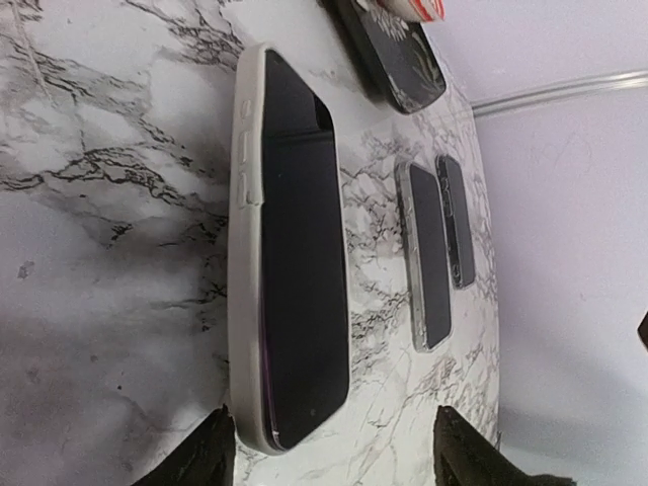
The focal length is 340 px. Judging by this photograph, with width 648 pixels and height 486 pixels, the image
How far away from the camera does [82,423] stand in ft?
0.233

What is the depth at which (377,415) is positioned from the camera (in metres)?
0.195

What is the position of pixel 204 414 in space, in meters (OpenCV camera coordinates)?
(-0.044, 0.058, 0.105)

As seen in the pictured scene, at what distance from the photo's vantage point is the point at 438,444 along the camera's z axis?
0.281 feet

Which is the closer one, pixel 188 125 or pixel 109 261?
pixel 109 261

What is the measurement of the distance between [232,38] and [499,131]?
2.403 feet

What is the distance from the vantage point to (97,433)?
74 millimetres

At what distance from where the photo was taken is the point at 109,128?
0.292ft

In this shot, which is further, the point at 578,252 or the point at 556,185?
the point at 556,185

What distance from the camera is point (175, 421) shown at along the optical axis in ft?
0.314

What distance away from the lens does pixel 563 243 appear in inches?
22.99

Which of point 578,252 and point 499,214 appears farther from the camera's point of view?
point 499,214

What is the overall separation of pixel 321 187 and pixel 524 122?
737mm

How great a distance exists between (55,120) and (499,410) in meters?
0.783

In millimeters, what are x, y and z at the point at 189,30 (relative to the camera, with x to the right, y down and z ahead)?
(-59, -92, 115)

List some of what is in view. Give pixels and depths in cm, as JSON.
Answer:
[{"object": "cased phone", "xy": [294, 273], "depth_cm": 11.1}]

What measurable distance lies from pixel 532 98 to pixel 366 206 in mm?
684

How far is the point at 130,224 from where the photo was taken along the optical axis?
0.308ft
